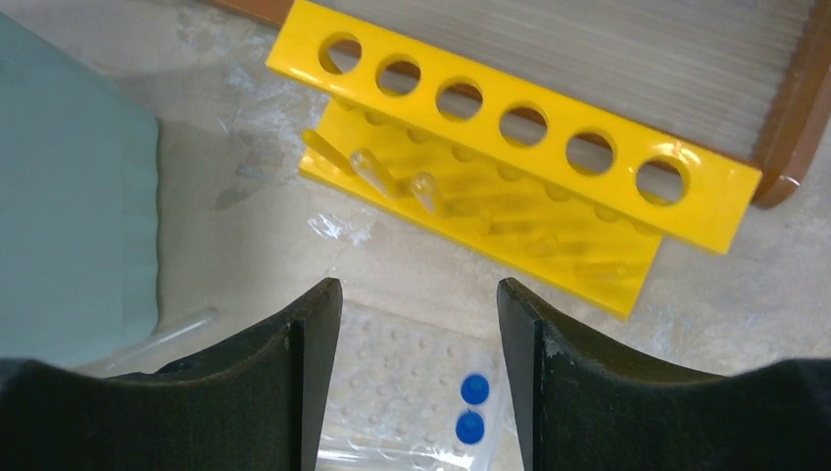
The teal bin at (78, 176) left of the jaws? Yes.
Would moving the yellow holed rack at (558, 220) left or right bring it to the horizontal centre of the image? left
